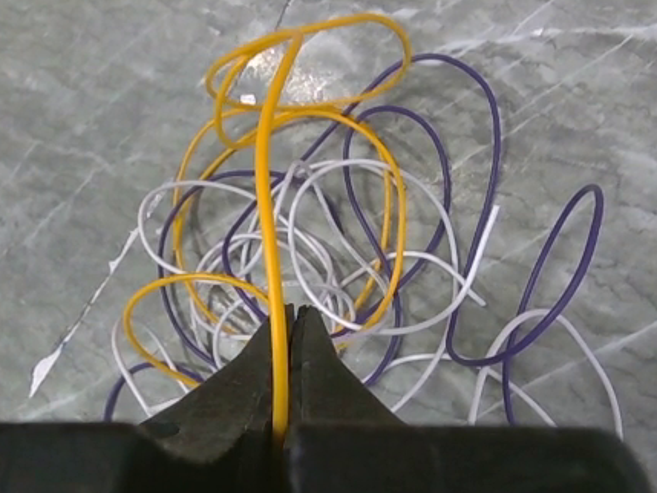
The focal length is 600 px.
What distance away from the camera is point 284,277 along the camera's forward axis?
21.9 cm

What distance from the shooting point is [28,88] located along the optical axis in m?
0.260

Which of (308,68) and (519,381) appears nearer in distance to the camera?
(519,381)

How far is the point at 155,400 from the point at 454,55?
0.551ft

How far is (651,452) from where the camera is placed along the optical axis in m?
0.181

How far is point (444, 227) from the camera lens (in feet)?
0.668

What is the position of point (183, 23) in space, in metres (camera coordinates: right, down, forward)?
(-0.058, -0.089, 0.239)

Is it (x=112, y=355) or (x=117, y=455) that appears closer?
(x=117, y=455)

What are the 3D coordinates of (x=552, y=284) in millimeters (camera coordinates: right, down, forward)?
(71, 12, 193)

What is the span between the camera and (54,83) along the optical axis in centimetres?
25.6

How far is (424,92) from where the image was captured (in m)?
0.209

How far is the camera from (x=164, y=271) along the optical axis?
233mm

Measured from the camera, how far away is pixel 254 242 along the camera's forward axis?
0.223 metres

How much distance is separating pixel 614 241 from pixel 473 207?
0.044 meters

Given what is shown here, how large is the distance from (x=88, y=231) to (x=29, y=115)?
61 mm

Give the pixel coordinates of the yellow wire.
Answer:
(264, 172)

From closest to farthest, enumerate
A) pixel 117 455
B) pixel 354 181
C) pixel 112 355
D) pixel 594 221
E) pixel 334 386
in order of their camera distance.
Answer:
pixel 117 455, pixel 334 386, pixel 594 221, pixel 354 181, pixel 112 355

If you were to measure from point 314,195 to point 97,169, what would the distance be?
3.76 inches
